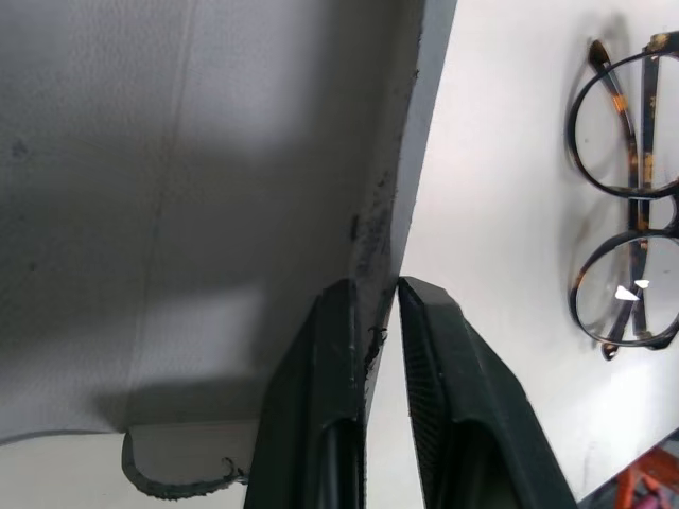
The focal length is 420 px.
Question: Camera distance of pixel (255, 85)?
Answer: approx. 4 in

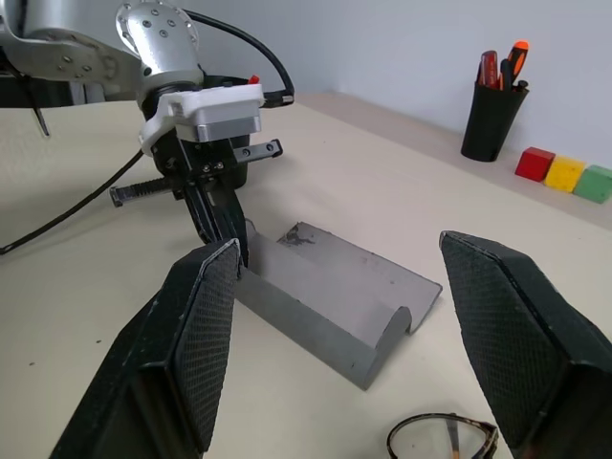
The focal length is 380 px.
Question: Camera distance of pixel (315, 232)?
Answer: approx. 14 in

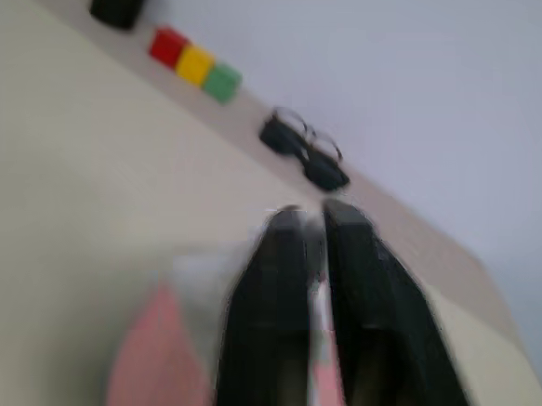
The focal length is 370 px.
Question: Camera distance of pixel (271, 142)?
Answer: approx. 20 in

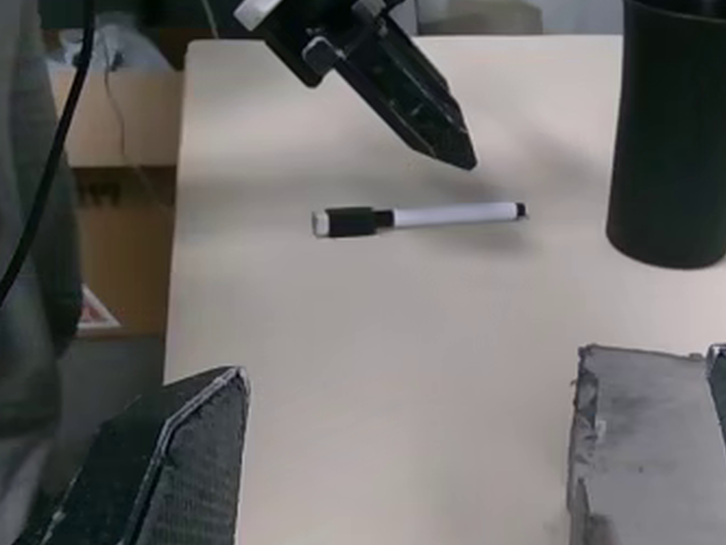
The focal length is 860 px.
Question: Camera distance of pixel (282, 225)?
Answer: approx. 18 in

